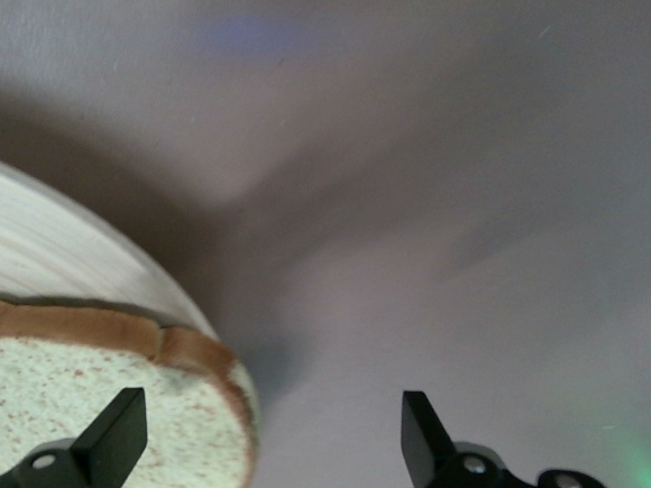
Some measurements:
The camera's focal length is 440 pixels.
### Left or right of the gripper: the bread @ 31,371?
left

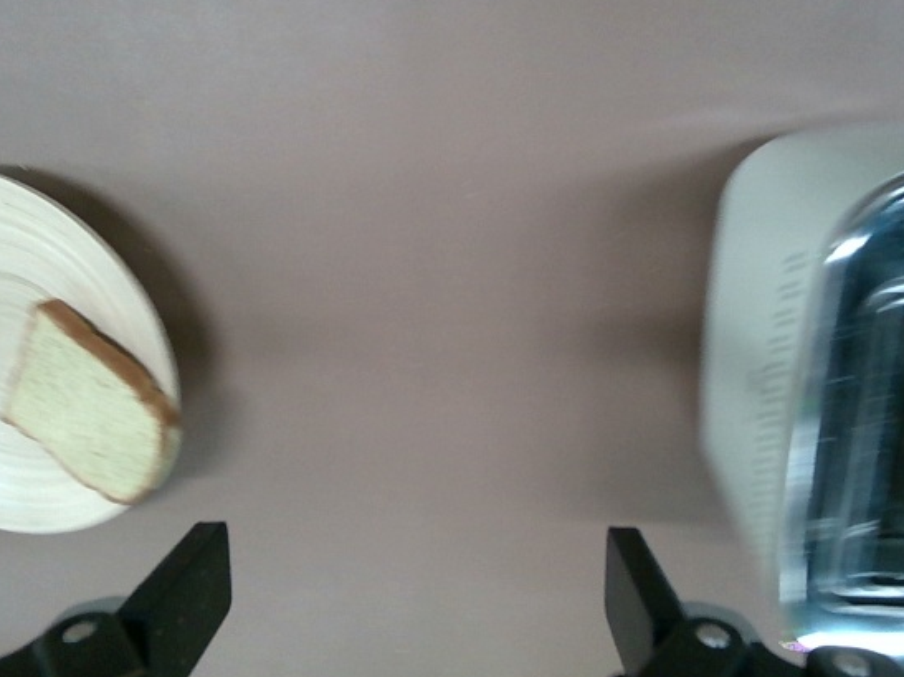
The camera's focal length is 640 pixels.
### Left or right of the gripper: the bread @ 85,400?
left

